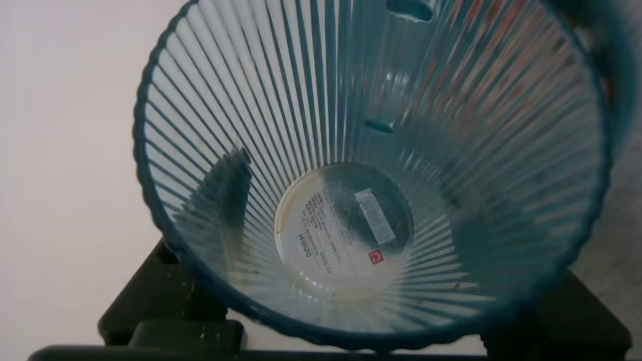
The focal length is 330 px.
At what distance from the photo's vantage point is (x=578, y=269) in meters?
0.205

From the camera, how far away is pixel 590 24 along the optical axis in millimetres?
176

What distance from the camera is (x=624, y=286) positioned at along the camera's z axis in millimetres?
187

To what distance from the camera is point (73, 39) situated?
28.7cm

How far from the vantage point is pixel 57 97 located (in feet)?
0.930

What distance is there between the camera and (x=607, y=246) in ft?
0.625

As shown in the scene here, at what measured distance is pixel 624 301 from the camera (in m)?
0.188

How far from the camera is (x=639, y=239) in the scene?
0.586ft
